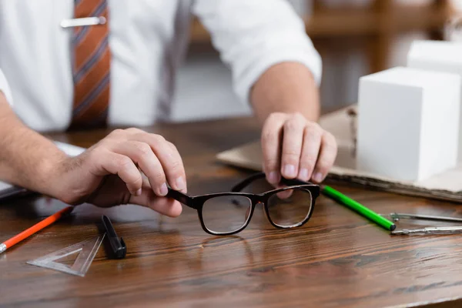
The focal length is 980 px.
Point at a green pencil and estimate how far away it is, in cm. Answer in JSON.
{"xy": [358, 208], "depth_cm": 102.1}
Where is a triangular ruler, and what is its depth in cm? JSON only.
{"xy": [80, 260], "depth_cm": 89.9}
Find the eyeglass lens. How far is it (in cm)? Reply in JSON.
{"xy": [225, 213], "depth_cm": 101.7}
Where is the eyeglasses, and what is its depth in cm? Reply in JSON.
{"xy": [245, 203], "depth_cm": 104.8}
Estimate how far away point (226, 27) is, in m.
1.500
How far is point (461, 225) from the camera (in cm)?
98.5
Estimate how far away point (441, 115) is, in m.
1.105
